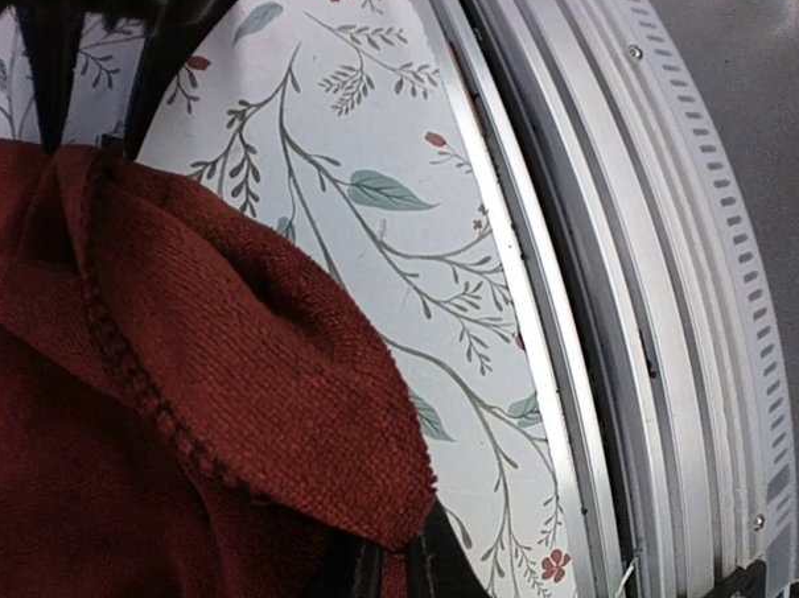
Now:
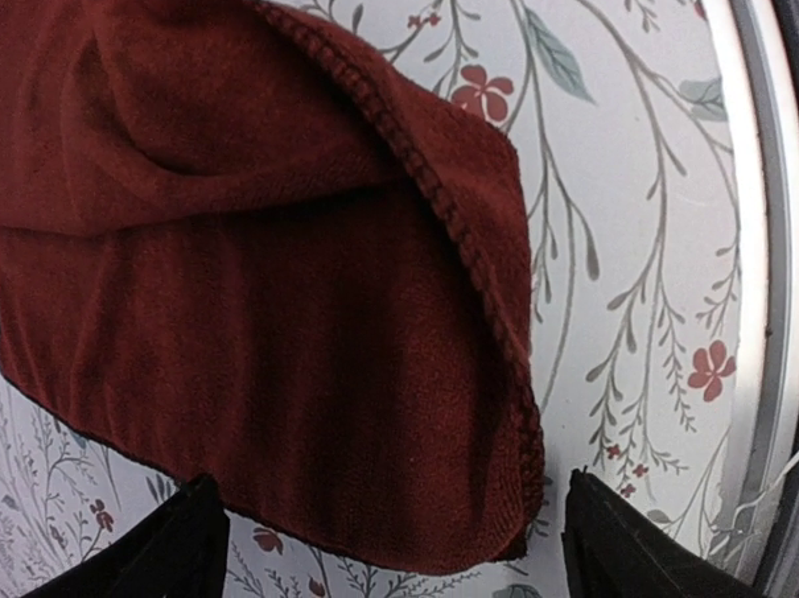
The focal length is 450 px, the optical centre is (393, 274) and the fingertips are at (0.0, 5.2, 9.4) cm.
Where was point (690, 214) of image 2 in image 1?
[523, 489]
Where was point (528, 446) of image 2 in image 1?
out of view
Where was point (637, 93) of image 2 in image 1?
[480, 424]
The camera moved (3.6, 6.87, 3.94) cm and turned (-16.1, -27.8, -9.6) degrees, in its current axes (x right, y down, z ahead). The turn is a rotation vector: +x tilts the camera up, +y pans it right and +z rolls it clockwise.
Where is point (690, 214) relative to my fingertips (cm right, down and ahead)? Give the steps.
Match in image 1: (523, 489)
Lens distortion: too large to triangulate
Estimated depth ≈ 9.3 cm
Right of the camera ≈ 7.3 cm
Down from the camera ≈ -1.5 cm
Offset = (right, down, depth) − fingertips = (7.3, -1.5, 9.3) − (0.0, 5.2, 9.4) = (7.3, -6.7, -0.1) cm
Would the fingertips close on that exact spot? no
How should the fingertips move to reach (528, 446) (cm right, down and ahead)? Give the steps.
Match in image 1: out of view, so can't triangulate
Estimated depth ≈ 10.0 cm
Right of the camera ≈ 3.3 cm
Down from the camera ≈ 4.1 cm
Offset = (right, down, depth) − fingertips = (3.3, 4.1, 10.0) − (0.0, 5.2, 9.4) = (3.3, -1.1, 0.6) cm
Would the fingertips close on that exact spot? maybe
